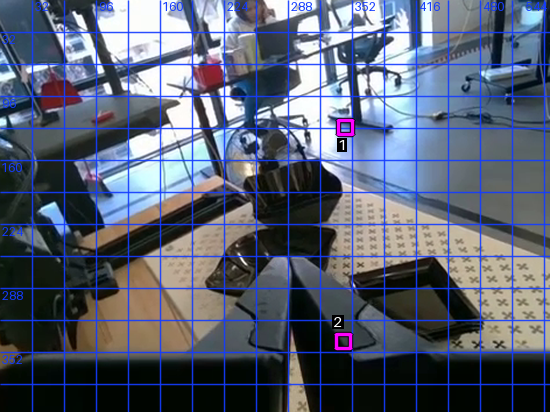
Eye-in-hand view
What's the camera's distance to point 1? 3.44 m
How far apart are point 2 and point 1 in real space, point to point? 3.52 m
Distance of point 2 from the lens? 0.06 m
